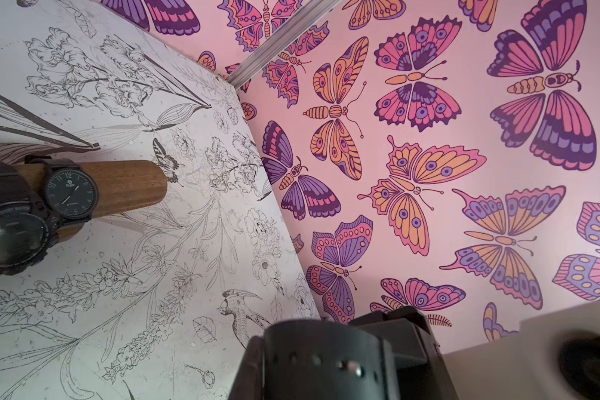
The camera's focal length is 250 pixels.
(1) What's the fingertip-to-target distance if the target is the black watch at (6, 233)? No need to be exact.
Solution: Approximately 7 inches.
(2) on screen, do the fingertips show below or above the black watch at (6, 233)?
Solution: Below.
